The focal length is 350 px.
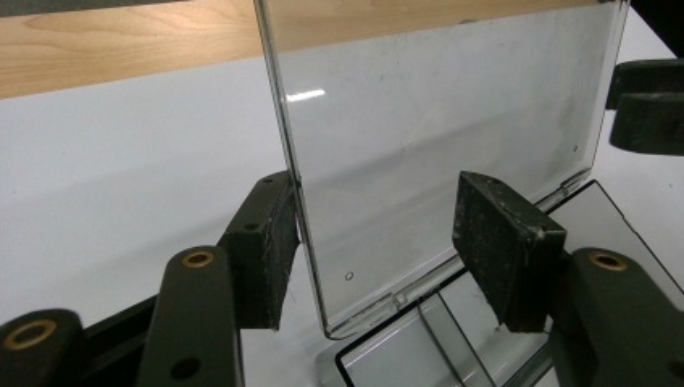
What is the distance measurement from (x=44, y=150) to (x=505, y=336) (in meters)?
0.250

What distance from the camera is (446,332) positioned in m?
0.181

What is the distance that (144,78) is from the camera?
190 millimetres

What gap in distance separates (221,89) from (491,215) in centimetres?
17.4

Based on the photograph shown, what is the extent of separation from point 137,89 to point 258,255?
16.4 cm

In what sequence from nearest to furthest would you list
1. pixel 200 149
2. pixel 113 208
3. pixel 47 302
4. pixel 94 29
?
pixel 47 302
pixel 113 208
pixel 200 149
pixel 94 29

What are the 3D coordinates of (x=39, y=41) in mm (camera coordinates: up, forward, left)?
(88, 200, 174)

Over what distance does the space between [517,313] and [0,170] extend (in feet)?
0.675

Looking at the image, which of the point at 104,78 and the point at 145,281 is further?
the point at 104,78

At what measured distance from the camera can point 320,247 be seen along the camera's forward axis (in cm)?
10.2

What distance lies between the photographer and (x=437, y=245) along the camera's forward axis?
0.460 feet

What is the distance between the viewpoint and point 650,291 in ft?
0.193

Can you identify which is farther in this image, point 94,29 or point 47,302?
point 94,29

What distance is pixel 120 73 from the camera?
0.207 metres

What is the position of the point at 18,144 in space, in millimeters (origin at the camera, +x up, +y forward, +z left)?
(23, 159, 148)

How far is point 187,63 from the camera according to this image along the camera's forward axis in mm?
225

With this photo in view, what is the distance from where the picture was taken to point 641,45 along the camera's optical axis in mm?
387
